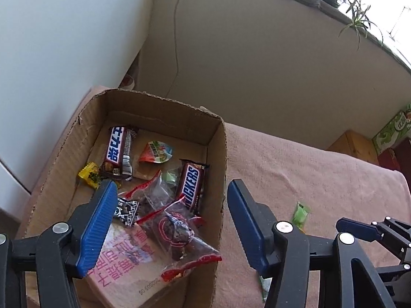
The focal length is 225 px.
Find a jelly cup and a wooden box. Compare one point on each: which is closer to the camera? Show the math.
Jelly cup: at (156, 152), depth ≈ 27.5 cm
Wooden box: at (353, 146), depth ≈ 76.8 cm
Comparison: 27.5 < 76.8
Answer: jelly cup
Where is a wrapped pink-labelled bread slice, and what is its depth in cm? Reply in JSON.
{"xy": [125, 270], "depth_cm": 16.7}
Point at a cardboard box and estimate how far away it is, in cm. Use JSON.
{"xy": [215, 175], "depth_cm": 25.8}
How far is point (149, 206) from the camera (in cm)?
22.8
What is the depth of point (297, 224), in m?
0.27
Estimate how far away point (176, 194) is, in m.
0.26
